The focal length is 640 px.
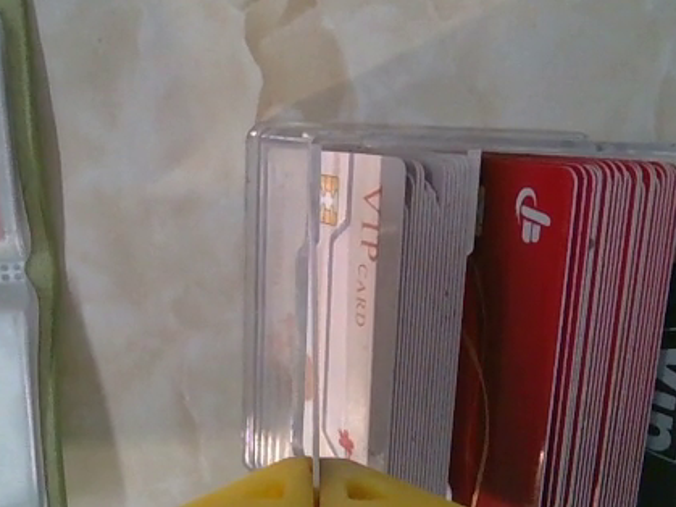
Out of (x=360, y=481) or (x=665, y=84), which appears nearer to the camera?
(x=360, y=481)

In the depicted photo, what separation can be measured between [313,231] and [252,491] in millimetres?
76

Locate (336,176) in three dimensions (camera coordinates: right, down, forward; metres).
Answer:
(0.000, -0.017, 0.140)

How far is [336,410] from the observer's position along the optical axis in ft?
0.486

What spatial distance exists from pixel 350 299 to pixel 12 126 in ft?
0.340

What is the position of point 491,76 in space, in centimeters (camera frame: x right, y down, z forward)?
(4.2, -4.9, 17.8)

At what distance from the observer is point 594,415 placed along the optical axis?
0.410 feet

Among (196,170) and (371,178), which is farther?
(196,170)

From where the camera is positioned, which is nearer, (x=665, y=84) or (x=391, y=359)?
(x=391, y=359)

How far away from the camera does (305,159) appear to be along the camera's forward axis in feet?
0.491

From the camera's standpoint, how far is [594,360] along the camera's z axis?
12.3cm

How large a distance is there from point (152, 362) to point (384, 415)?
0.086m

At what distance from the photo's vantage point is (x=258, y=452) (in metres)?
0.190

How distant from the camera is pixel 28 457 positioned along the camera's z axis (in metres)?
0.171

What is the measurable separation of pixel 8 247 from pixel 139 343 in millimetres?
46

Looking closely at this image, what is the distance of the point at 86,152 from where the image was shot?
17.6cm

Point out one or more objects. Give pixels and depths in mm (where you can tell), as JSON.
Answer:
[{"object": "clear stand", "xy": [276, 184]}, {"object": "pinkish-white card", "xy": [349, 330], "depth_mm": 141}]

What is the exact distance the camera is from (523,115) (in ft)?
0.592
